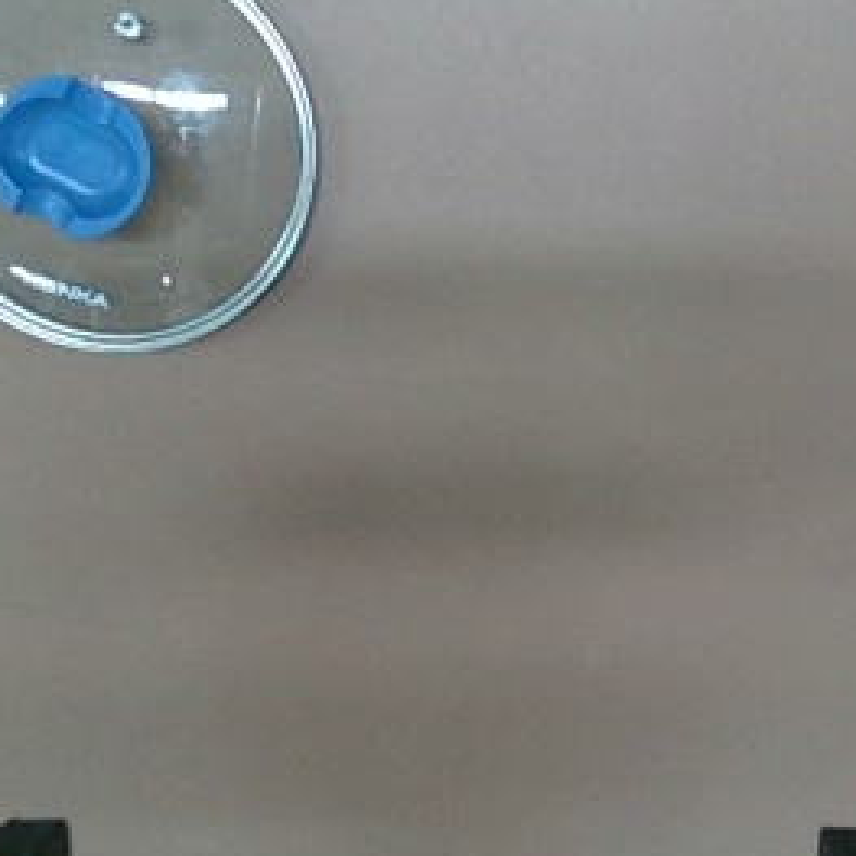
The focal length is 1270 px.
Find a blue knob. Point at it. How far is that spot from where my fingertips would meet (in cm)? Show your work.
Where the fingertips would meet: pixel (451, 849), depth: about 16.4 cm
Blue knob: pixel (69, 154), depth: about 46.4 cm
Ahead = object depth - fingertip depth = 46.4 - 16.4 = 30.0 cm
Right of the fingertips: about -16.0 cm
Down from the fingertips: about -14.2 cm
Total distance = sqrt(ahead^2 + right^2 + down^2) = sqrt(30.0^2 + (-16.0)^2 + (-14.2)^2) = 36.8 cm
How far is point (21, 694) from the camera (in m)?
0.58
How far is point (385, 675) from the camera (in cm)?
58.8
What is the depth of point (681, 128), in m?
0.53
